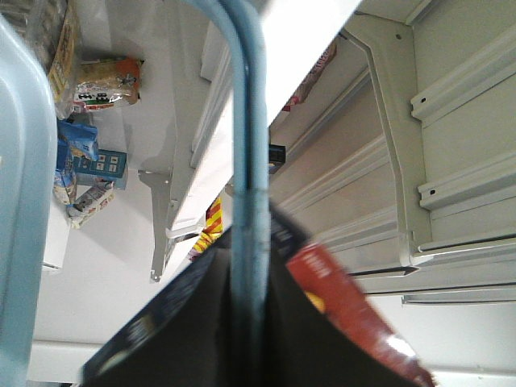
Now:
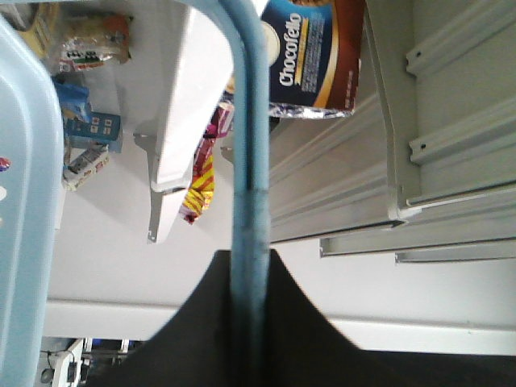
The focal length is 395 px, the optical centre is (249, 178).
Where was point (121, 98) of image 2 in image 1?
[128, 137]
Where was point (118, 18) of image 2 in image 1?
[129, 62]
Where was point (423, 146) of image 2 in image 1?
[432, 191]
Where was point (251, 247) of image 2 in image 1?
moved
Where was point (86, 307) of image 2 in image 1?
[84, 349]
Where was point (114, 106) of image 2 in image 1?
[121, 143]
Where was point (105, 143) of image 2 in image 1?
[110, 180]
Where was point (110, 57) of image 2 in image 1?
[119, 98]
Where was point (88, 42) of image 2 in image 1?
[100, 84]
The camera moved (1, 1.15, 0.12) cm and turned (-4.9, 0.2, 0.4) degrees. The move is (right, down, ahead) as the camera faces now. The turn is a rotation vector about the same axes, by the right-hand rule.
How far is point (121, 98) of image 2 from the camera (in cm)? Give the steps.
Same point in image 1: (128, 137)
Lens distortion: small
Corrected for the turn = (128, 137) rotated by (4.9, -0.2, -0.4) degrees = (125, 103)
Disparity in y = 103 - 98 = 5 px, too small to triangulate
Estimated depth: about 106.1 cm
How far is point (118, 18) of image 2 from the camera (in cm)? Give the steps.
Same point in image 1: (129, 62)
Lens distortion: small
Corrected for the turn = (129, 62) rotated by (4.9, -0.2, -0.4) degrees = (123, 25)
Disparity in y = 25 - 18 = 7 px, too small to triangulate
Estimated depth: about 71.2 cm
